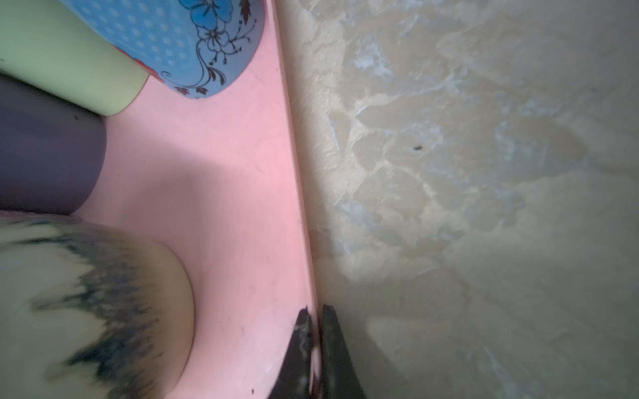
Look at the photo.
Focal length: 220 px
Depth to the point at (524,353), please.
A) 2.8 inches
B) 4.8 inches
A) 2.8 inches
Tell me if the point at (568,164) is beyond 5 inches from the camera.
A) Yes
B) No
B) No
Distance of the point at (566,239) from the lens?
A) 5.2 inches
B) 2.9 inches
B) 2.9 inches
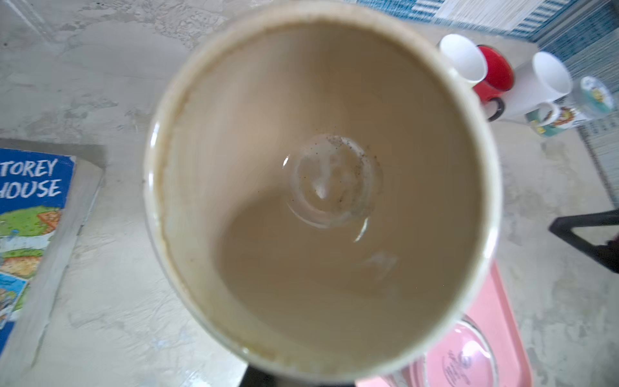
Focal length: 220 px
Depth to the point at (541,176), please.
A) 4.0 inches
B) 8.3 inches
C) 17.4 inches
C) 17.4 inches
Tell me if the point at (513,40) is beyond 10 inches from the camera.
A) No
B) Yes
B) Yes
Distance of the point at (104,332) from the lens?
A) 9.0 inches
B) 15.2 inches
A) 9.0 inches
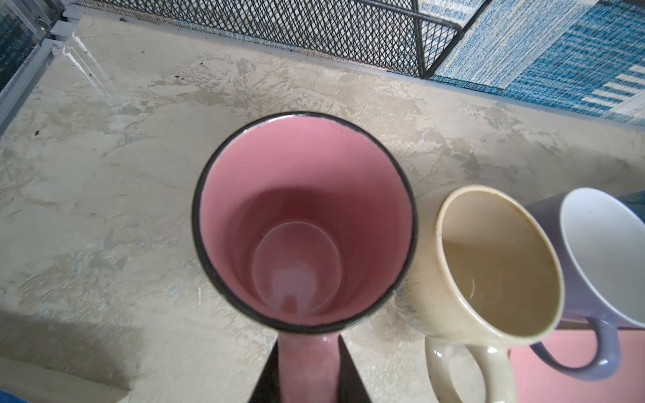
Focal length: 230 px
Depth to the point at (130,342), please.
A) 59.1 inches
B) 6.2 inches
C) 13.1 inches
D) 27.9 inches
B) 6.2 inches
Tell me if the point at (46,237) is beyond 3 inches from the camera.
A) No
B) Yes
B) Yes
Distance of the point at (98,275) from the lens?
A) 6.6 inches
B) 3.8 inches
A) 6.6 inches
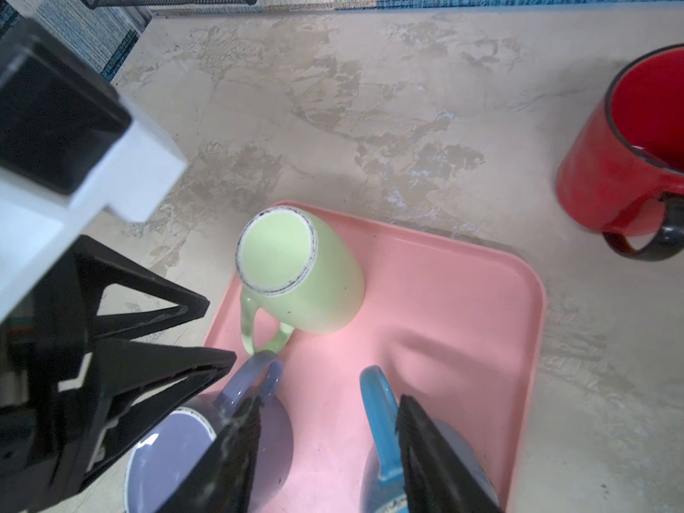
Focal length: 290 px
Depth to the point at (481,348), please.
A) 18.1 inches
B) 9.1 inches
B) 9.1 inches
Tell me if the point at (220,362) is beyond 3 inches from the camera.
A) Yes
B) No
A) Yes
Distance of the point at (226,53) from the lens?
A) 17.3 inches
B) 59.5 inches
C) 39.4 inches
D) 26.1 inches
A) 17.3 inches
